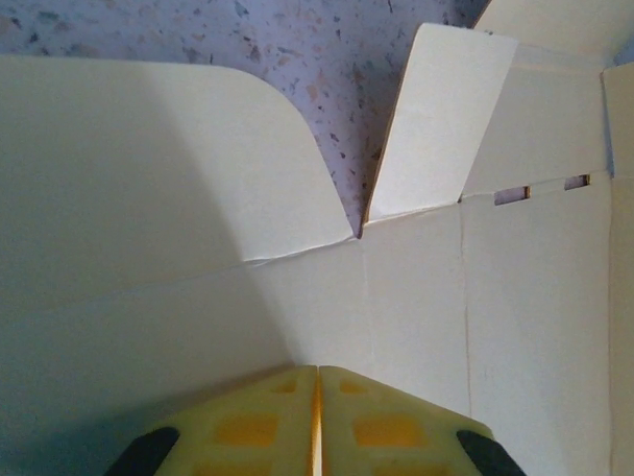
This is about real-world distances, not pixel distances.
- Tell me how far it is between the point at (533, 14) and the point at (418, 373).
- About 11.1 centimetres.
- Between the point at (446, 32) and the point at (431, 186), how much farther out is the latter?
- About 2.4 centimetres.
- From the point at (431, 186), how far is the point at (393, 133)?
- About 2.3 centimetres.
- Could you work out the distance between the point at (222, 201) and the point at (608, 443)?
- About 21.6 centimetres.
